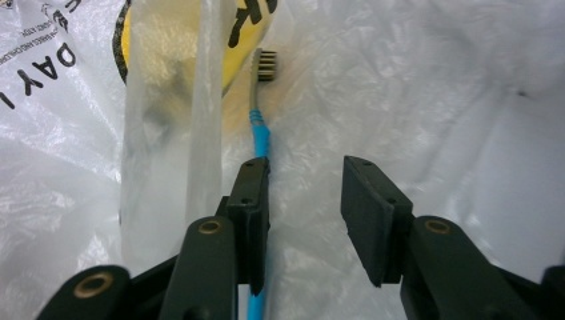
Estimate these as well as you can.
[INFO] pixel (397, 58) to the blue-handled toothbrush located at (261, 136) dist: 107 mm
[INFO] camera-to-pixel (103, 192) distance: 169 mm
[INFO] pixel (165, 271) observed depth: 67 mm
